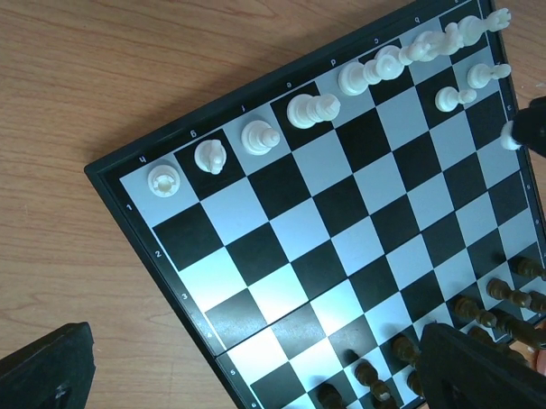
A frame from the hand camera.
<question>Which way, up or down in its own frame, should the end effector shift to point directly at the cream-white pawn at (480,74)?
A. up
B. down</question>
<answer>A</answer>
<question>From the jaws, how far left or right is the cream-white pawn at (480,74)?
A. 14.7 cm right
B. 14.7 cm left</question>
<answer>A</answer>
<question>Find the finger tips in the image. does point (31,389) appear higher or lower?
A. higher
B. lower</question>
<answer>B</answer>
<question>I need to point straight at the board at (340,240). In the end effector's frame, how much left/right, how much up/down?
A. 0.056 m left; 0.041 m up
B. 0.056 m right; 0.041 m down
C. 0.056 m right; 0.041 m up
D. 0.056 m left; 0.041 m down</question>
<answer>B</answer>
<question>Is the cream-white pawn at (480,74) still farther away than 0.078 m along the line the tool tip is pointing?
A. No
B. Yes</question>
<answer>B</answer>
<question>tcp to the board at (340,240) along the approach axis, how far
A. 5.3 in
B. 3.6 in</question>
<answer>A</answer>
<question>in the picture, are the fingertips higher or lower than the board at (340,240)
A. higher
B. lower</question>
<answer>B</answer>
